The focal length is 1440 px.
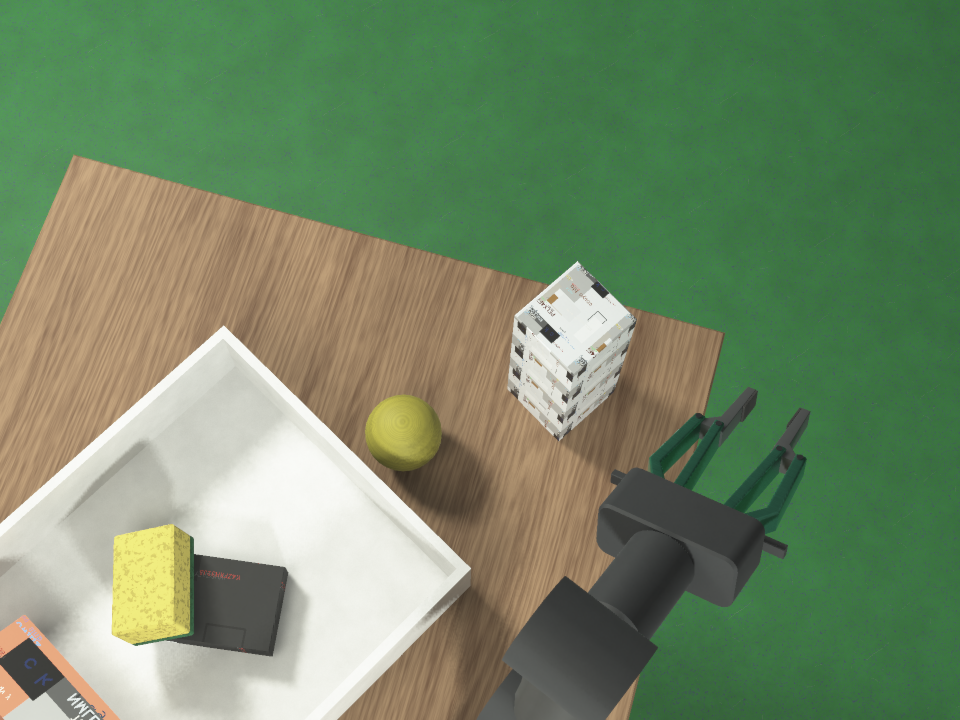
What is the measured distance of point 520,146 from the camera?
6.952ft

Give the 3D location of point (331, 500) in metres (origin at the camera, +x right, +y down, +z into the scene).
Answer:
(-0.130, 0.123, 1.268)

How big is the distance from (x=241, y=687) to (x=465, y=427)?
29.6 centimetres

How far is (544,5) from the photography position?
220.0 centimetres

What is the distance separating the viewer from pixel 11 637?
45.32 inches

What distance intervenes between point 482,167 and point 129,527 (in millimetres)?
999

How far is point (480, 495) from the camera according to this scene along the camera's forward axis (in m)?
1.274

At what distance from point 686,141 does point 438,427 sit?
1016mm

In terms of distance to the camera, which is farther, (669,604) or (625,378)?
(625,378)

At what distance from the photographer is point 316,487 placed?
127.2 centimetres

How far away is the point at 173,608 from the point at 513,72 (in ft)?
3.990

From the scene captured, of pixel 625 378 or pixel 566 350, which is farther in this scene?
pixel 625 378

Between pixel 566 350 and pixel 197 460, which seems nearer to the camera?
pixel 566 350

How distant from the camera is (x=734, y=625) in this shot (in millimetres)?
1889

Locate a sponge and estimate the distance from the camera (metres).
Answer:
[153,585], 1.176 metres

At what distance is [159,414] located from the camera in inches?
49.35

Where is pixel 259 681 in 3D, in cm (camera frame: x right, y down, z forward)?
(-18.5, 27.0, 121.5)

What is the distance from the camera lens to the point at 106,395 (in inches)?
51.21
